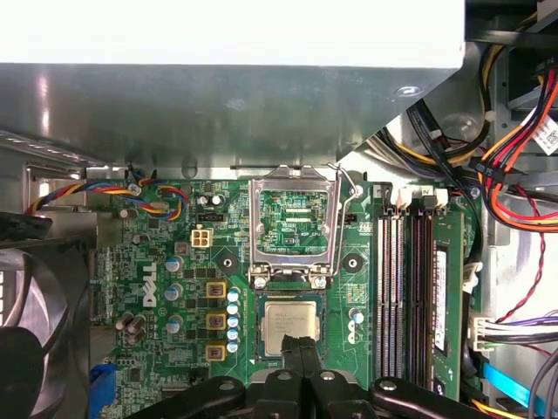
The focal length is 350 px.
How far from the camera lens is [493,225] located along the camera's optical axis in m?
0.218

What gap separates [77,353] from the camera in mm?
154

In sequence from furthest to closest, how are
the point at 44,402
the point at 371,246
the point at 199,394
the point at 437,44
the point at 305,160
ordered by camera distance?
the point at 371,246 → the point at 305,160 → the point at 44,402 → the point at 199,394 → the point at 437,44

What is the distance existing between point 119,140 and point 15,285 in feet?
0.222

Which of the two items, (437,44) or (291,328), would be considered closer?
(437,44)

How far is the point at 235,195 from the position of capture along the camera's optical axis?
0.685 feet

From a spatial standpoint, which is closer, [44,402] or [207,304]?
[44,402]

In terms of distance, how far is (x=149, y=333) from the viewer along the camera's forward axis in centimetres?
20.6

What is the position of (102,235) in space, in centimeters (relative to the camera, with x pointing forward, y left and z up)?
(18.2, 9.4, -1.1)

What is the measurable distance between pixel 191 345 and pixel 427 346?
14.2cm

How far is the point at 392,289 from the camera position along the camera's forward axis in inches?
8.13

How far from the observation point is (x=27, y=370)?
0.117m

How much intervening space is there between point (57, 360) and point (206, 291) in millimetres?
80

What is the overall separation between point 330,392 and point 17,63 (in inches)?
4.25

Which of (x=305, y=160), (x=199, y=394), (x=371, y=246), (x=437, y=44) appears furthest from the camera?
(x=371, y=246)

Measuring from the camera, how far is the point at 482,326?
188mm

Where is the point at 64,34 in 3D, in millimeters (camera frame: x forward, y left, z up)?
(66, 41, 34)

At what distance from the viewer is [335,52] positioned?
6.7cm

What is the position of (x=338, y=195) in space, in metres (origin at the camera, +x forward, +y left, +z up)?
(0.181, -0.031, 0.009)

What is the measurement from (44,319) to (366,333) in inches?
6.65

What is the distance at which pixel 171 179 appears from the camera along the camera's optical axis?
216 millimetres

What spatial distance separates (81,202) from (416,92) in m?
0.168

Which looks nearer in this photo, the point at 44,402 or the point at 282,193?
the point at 44,402
